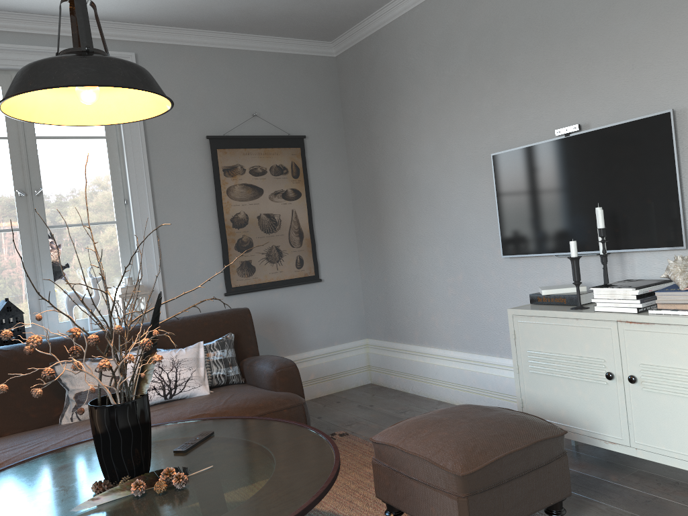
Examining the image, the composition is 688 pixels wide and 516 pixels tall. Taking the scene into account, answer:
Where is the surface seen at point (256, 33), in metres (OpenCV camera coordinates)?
(-0.63, -1.61, 4.35)

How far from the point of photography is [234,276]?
4.26m

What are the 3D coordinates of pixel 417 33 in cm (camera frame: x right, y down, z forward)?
(49, -146, 395)

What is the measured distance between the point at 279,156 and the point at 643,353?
2942 mm

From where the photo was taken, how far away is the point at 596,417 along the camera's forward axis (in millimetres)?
2494

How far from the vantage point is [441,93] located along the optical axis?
12.5 feet

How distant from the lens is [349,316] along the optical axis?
4783 millimetres

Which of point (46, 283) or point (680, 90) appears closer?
point (680, 90)

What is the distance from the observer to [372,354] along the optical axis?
475cm

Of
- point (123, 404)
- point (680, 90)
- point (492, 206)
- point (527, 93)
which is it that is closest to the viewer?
point (123, 404)

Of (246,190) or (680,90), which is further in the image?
(246,190)

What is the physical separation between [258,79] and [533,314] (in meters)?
2.79

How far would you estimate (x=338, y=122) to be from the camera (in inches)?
189

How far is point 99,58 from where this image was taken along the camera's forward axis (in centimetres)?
168

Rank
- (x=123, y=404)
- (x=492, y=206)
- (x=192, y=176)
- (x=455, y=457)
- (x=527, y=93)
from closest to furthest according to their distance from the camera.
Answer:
(x=123, y=404), (x=455, y=457), (x=527, y=93), (x=492, y=206), (x=192, y=176)

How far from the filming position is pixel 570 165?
3.03m

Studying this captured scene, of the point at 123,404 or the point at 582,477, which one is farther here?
the point at 582,477

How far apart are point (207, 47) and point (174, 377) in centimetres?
241

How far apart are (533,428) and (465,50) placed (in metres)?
2.36

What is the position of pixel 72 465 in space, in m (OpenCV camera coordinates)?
(-0.96, 0.75, 2.11)

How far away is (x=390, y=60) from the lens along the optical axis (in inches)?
166

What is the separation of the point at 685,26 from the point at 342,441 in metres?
2.68

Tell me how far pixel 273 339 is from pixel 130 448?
2.62 meters
